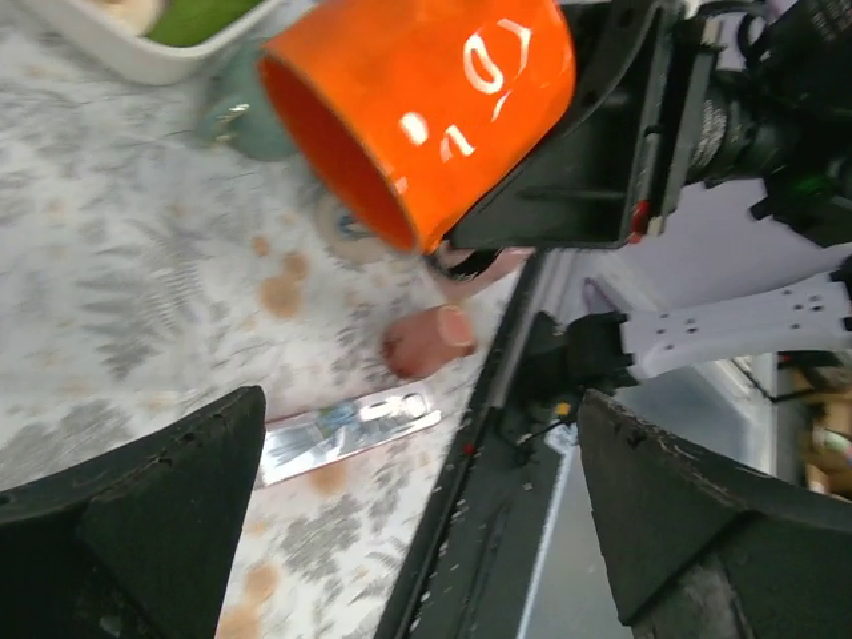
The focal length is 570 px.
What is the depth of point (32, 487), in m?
0.08
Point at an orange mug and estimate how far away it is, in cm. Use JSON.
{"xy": [420, 87], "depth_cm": 17.7}
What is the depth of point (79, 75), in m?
0.51
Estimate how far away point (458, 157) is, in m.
0.19
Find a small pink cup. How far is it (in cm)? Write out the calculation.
Position in the image: (431, 338)
Edge pixels: (384, 357), (472, 328)
Size in the image = sqrt((472 - 384)^2 + (357 - 328)^2) = 93 px
True size ≈ 10.0 cm
Depth = focal length * true size / size in the image = 570 * 10.0 / 93 = 61.3 cm
